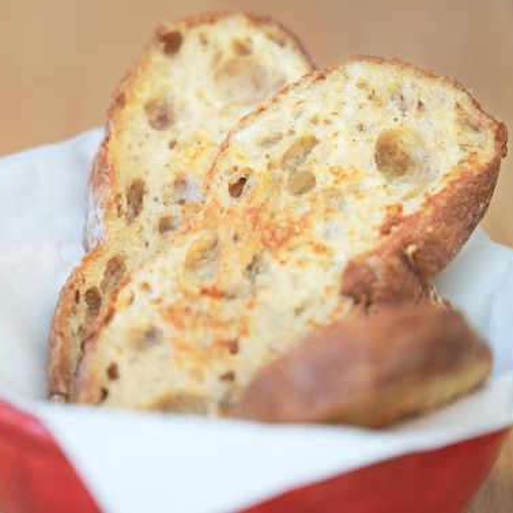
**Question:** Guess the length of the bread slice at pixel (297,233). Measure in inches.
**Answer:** 4.9 inches end to end.

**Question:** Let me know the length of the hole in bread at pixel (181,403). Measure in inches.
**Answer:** I'd guess 0.5 inches.

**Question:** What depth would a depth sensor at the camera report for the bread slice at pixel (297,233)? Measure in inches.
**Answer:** Estimated at 18.8 inches.

